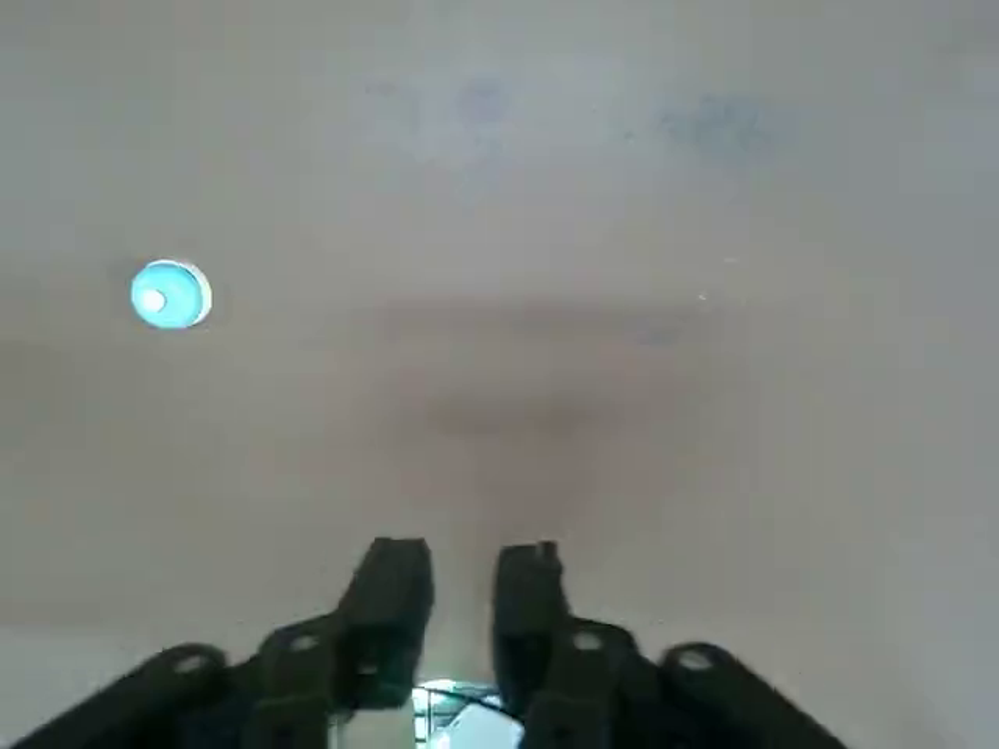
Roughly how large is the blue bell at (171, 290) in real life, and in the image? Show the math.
Real span ≈ 6.1 cm
Endpoints: (171, 259), (171, 328)
Span in the image = 328 - 259 = 69 px
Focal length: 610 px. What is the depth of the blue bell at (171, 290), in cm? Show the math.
Distance = focal length × real span / span in the image = 610 × 6.1 / 69 = 53.9 cm
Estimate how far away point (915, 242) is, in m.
0.541
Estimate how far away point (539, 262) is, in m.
0.547
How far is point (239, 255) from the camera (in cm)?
54.4
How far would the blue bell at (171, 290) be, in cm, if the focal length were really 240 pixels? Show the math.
Distance = focal length × real span / span in the image = 240 × 6.1 / 69 = 21.2 cm
